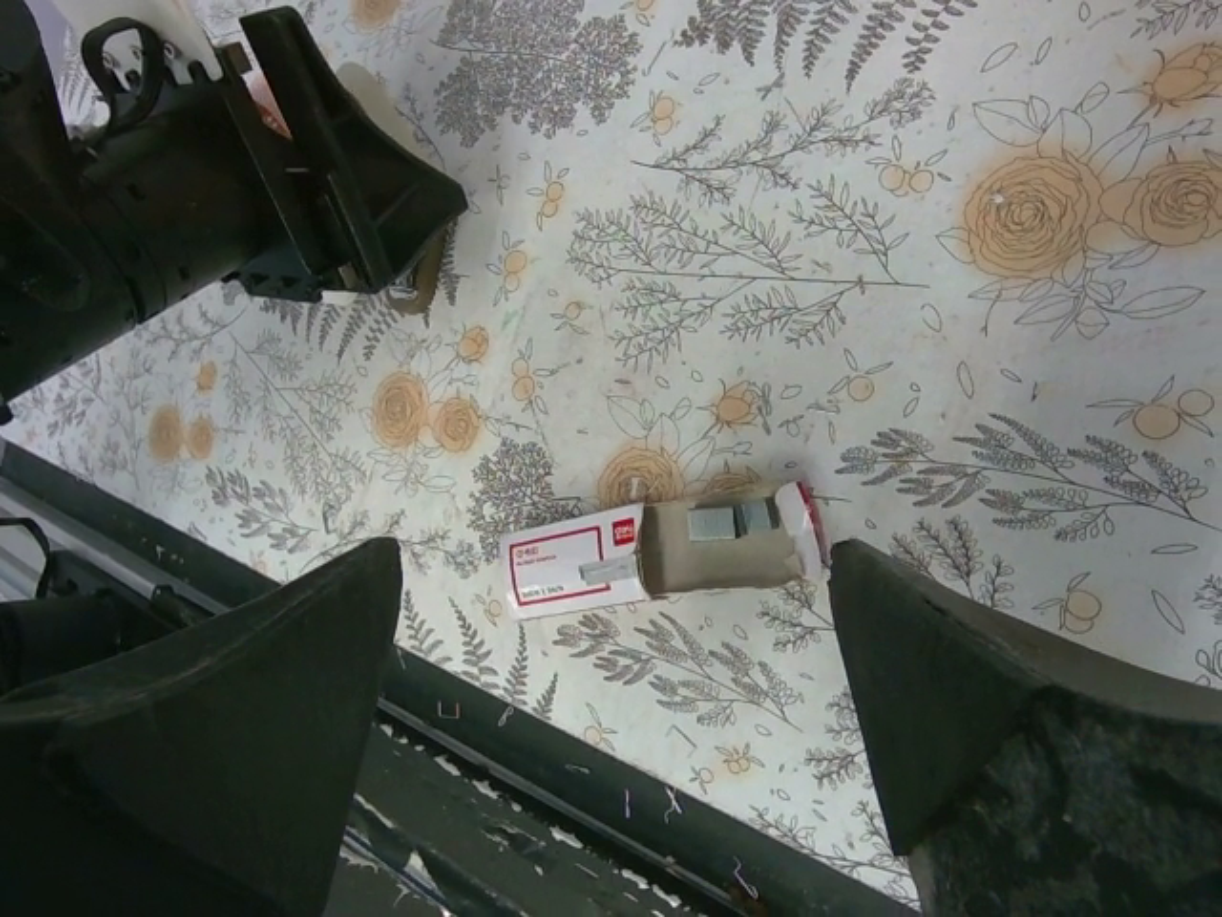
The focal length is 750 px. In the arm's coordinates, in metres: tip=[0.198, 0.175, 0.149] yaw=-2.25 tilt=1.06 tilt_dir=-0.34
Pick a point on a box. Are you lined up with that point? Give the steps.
Box: pixel (634, 553)
Spot straight below the gripper: (813, 550)
Gap right in the image ≈ -0.067 m
Gap up in the image ≈ -0.001 m
Image right, in the arm's axes = (cos(yaw), sin(yaw)) = (cos(-2.25), sin(-2.25)) = (-0.628, -0.778)
Image up, in the arm's axes = (-sin(yaw), cos(yaw)) = (0.778, -0.628)
Move = gap right × image right + gap up × image up = -0.067 × (-0.628, -0.778) + (-0.001) × (0.778, -0.628) = (0.041, 0.053) m
New position = tip + move = (0.198, 0.175) + (0.041, 0.053) = (0.239, 0.228) m
Distance to move = √(0.041² + 0.053²) = 0.067 m
Lined up (within 0.02 m)? 0.067 ≥ 0.02, so no
